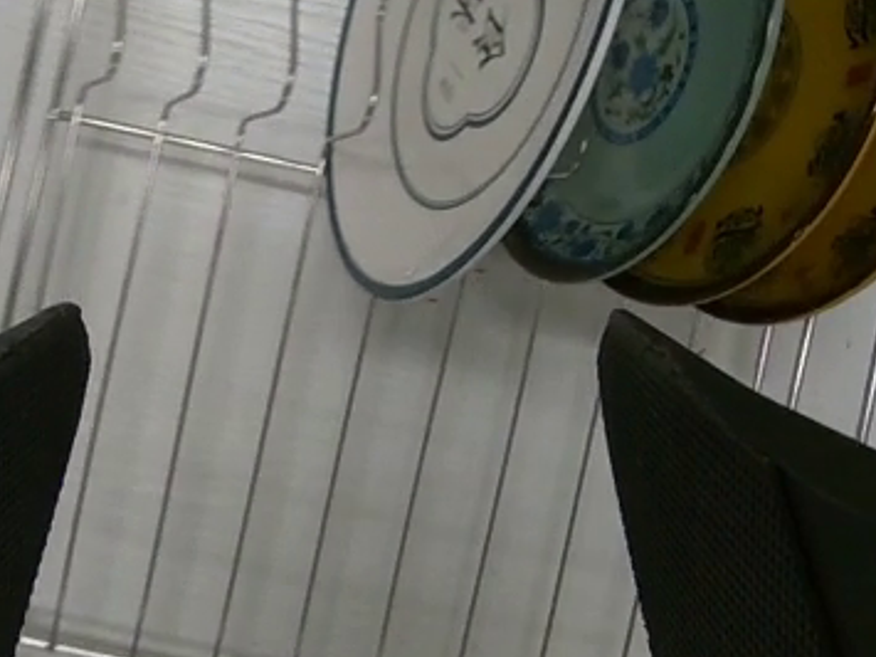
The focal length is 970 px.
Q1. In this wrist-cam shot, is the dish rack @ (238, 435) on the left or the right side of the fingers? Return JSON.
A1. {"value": "left"}

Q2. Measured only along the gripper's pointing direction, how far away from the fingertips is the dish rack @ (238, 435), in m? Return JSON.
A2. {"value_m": 0.095}

